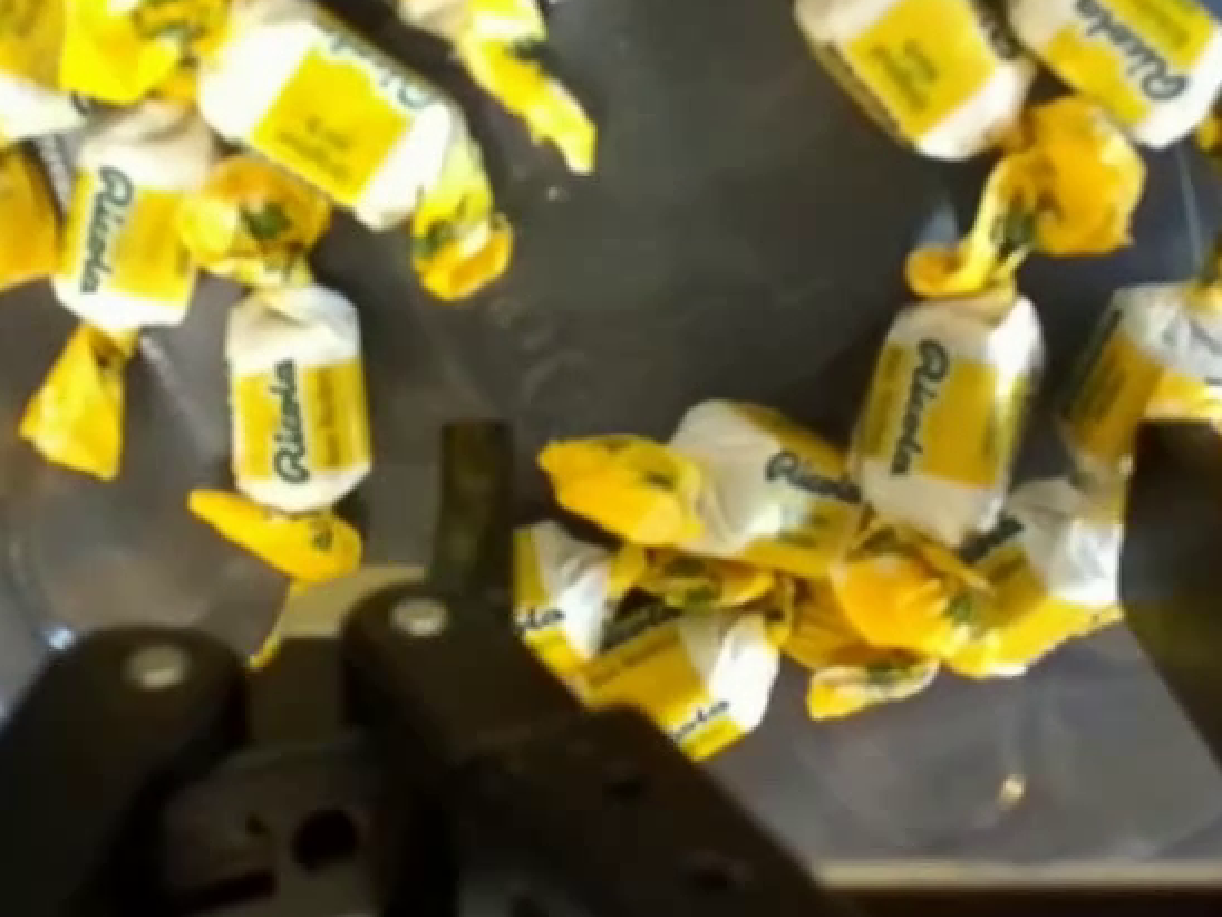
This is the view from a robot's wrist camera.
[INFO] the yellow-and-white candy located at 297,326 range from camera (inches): 7
